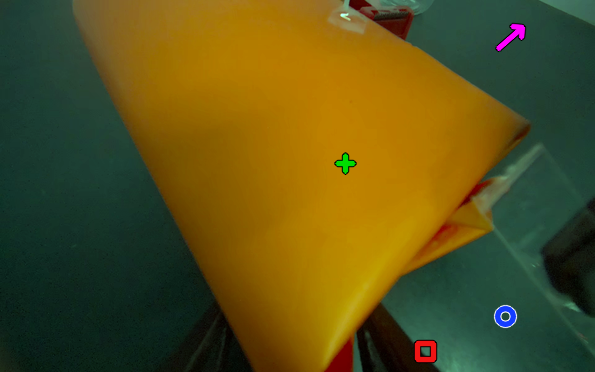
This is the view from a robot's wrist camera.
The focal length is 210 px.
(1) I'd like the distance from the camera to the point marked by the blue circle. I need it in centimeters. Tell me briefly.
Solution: I'd say 12.1 cm.
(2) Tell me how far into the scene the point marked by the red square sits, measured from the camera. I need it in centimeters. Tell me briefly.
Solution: Its depth is about 11.0 cm.
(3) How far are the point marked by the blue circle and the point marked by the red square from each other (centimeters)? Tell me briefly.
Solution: 5.6 cm or so.
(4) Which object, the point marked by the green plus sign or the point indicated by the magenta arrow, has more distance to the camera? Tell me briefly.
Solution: The point indicated by the magenta arrow is deeper.
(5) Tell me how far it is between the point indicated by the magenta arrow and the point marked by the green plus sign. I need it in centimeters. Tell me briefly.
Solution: Roughly 47.6 cm in a straight line.
